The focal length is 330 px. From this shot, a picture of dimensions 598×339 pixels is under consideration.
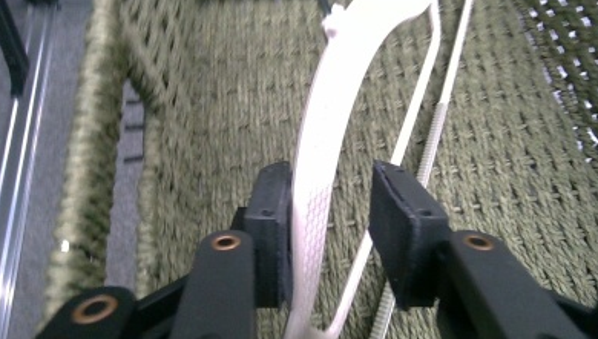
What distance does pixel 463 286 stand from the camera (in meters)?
0.061

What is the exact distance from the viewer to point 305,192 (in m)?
0.084

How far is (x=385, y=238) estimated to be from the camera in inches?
3.53

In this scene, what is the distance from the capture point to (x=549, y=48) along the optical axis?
0.783 feet

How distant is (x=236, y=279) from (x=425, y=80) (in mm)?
213

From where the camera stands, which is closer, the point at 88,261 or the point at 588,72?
the point at 88,261

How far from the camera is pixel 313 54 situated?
23.4cm

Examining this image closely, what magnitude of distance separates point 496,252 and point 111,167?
0.095 m

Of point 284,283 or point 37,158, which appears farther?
point 37,158

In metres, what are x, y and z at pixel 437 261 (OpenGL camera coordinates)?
(0.032, -0.021, -0.076)

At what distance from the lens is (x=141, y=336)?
59 millimetres

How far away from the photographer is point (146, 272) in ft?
0.396

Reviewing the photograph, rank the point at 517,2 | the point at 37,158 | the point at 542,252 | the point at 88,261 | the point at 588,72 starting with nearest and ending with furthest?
the point at 88,261 → the point at 542,252 → the point at 588,72 → the point at 517,2 → the point at 37,158

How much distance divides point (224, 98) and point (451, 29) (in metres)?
0.174

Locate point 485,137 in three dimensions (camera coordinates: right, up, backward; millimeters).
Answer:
(122, 21, -218)

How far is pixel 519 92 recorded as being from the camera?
0.232 m

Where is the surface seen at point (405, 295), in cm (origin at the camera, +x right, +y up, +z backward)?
(2.5, -2.9, -7.8)

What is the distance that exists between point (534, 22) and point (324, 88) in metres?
0.254

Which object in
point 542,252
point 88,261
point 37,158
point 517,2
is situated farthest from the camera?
point 37,158

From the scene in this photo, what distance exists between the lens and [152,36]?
13.6 centimetres

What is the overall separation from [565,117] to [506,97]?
40mm

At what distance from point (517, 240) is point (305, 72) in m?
0.167

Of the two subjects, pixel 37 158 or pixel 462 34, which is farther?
pixel 37 158
